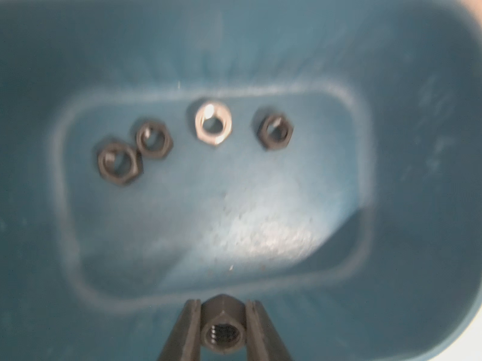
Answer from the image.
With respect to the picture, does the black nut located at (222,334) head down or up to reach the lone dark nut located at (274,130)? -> up
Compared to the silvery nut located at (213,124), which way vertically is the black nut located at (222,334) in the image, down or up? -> down
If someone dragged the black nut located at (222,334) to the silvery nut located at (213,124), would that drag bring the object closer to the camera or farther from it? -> farther
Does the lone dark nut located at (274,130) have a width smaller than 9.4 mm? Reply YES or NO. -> NO
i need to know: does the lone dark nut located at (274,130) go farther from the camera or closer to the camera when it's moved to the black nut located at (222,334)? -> closer
